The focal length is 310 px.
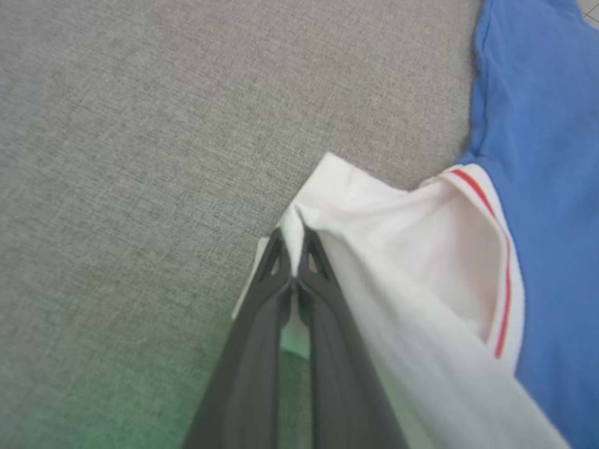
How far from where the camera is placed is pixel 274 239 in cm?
9.3

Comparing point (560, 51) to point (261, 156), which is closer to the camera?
point (261, 156)

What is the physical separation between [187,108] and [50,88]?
1.97 inches

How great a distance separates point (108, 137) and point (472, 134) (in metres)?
0.15

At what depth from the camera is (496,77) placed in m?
0.15

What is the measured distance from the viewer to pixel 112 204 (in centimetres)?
9.6

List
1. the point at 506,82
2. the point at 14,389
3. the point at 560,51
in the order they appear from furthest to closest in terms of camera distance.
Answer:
1. the point at 560,51
2. the point at 506,82
3. the point at 14,389

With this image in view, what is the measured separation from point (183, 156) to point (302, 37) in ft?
0.27

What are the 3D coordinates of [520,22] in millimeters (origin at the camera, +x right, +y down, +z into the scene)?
(137, -125, 184)

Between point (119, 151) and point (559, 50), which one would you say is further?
point (559, 50)

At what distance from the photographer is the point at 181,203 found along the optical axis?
10.1cm

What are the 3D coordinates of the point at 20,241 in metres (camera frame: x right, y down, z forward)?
(-0.086, 0.005, 0.087)

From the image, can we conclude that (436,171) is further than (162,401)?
Yes

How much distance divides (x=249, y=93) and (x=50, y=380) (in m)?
0.12

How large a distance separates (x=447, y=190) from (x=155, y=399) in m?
0.12

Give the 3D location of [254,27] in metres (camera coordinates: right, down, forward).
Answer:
(-0.020, -0.090, 0.132)

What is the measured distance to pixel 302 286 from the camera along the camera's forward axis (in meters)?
0.08

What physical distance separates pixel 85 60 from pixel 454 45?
17.8 cm

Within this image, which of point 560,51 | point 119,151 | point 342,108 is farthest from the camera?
point 560,51

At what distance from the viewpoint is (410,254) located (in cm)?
11.4

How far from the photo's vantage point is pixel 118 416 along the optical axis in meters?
0.08

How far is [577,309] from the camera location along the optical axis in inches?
4.85

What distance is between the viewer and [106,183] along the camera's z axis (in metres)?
0.10
